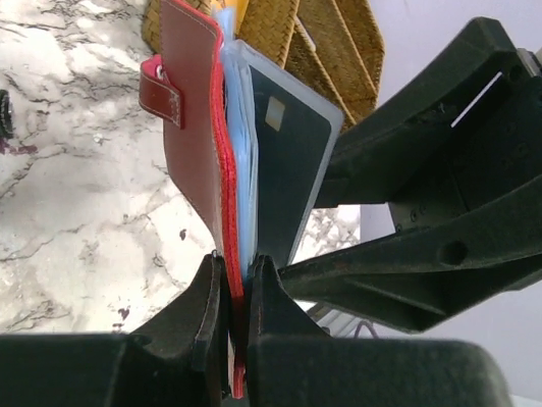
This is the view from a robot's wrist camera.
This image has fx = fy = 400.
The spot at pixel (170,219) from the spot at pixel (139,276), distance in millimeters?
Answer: 52
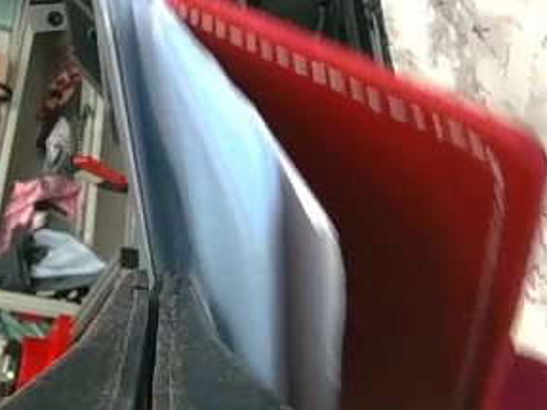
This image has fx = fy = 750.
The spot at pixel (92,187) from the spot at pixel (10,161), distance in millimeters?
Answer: 286
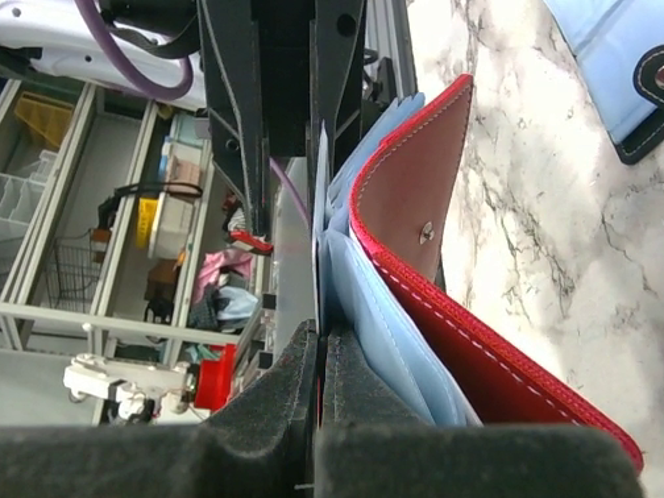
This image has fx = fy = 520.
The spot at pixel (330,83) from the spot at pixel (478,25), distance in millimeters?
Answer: 286
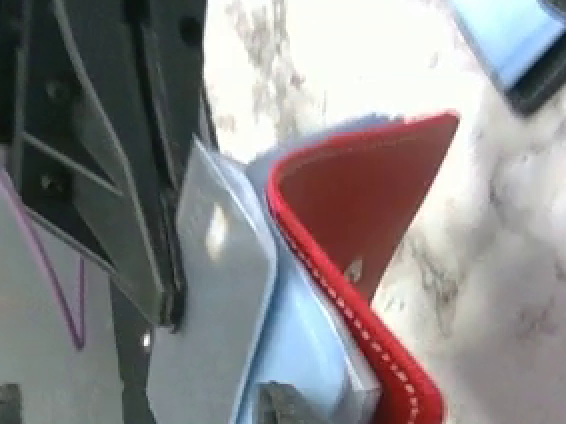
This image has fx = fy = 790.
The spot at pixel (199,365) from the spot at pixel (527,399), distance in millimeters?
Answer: 128
